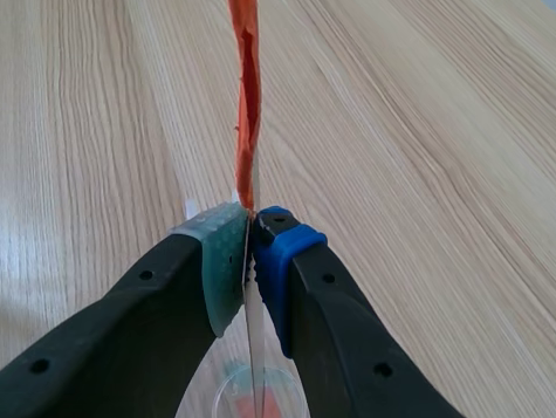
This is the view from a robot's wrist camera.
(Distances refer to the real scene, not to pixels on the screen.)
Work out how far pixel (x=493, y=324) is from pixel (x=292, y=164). Roughly 17.0 centimeters.
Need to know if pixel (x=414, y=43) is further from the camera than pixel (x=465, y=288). Yes.
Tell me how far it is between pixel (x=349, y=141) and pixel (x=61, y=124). Roughly 22.3 centimeters.
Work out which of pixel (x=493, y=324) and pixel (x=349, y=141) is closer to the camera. Pixel (x=493, y=324).
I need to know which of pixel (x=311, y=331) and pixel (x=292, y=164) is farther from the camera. Pixel (x=292, y=164).
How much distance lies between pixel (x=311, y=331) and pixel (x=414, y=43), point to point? Roughly 39.3 centimeters.
